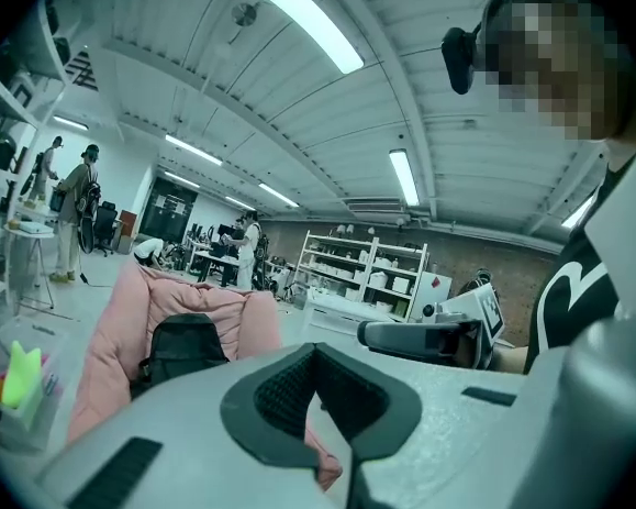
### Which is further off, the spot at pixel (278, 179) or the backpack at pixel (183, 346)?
the spot at pixel (278, 179)

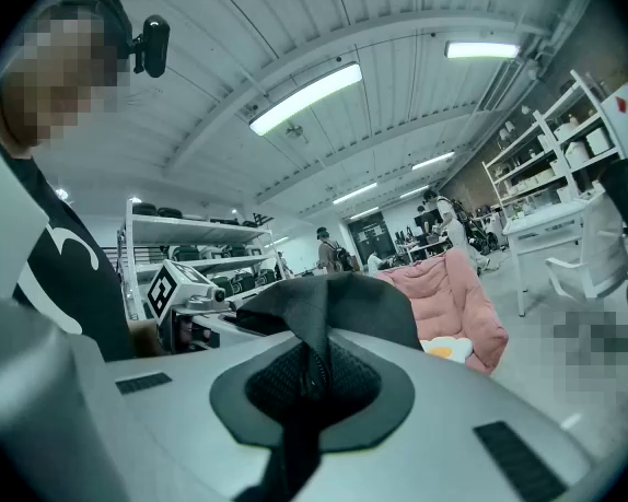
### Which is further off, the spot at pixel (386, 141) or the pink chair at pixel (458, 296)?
the spot at pixel (386, 141)

